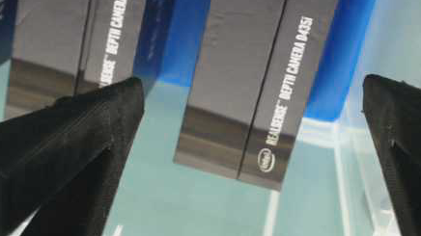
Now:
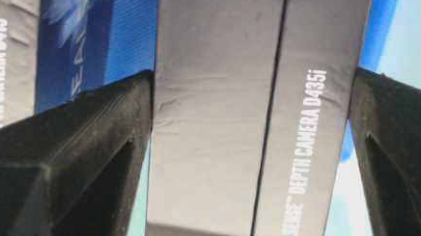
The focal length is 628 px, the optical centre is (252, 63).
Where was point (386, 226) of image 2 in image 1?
on the gripper
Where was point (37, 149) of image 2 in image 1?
on the gripper
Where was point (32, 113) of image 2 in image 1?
[137, 37]
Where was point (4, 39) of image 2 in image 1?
out of view
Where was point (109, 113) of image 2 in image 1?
on the gripper
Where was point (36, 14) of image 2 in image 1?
out of view
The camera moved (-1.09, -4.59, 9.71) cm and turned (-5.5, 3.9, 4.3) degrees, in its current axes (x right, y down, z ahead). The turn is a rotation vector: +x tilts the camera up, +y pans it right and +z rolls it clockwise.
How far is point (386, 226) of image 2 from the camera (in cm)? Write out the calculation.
Same point in image 1: it moves with the camera, so can't triangulate
Estimated depth ≈ 12.5 cm
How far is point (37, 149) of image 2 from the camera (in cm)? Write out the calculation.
Same point in image 1: it moves with the camera, so can't triangulate
Estimated depth ≈ 9.9 cm
